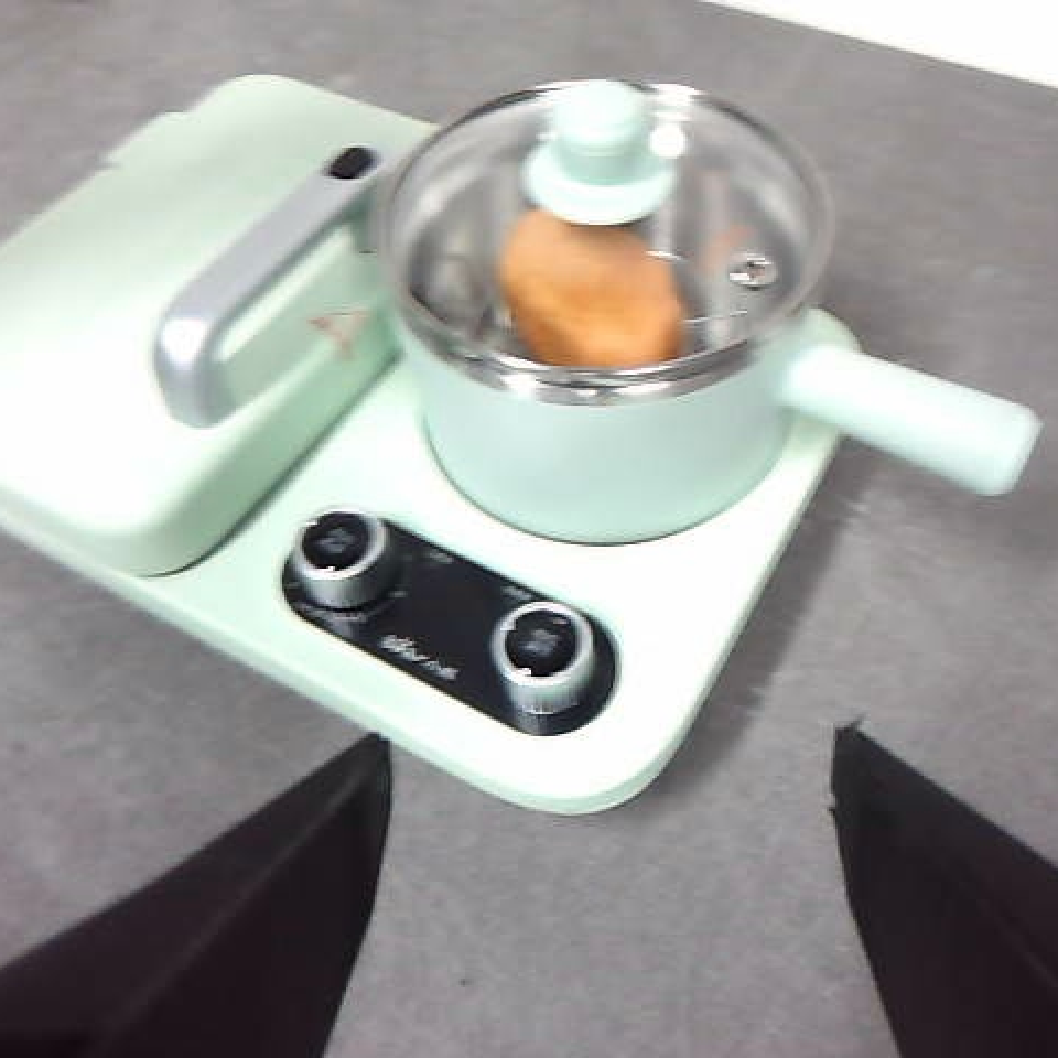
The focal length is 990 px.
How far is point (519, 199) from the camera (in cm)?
39.3
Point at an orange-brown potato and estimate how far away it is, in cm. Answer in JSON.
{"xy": [596, 303], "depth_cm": 34.0}
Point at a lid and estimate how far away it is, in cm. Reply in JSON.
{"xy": [600, 144], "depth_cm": 31.4}
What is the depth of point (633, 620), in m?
0.361
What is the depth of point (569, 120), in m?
0.316
